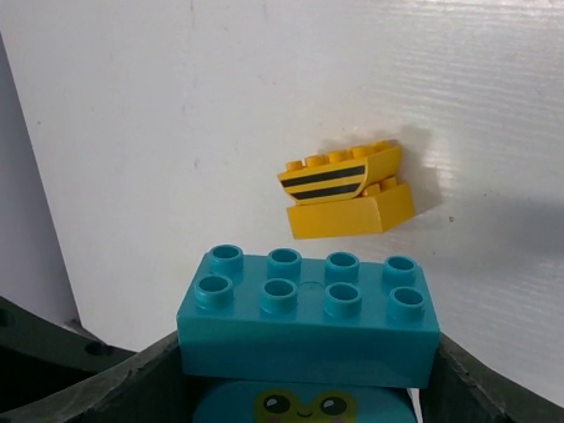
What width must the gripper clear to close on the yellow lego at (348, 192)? 4.2cm
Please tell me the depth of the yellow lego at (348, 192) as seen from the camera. 24.7cm
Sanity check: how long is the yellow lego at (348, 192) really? 6.1cm
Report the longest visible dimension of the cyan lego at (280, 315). 6.4cm
